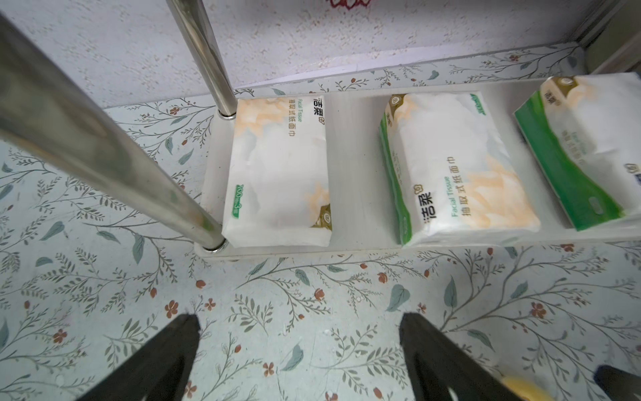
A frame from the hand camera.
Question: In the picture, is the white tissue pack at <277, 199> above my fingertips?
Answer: Yes.

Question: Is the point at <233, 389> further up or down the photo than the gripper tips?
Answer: In the photo, the point at <233, 389> appears further down.

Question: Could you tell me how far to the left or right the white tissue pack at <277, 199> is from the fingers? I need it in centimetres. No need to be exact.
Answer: It's 2 centimetres to the left.

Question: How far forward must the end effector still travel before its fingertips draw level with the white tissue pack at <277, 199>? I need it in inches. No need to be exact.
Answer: Roughly 3 inches ahead of the tips.

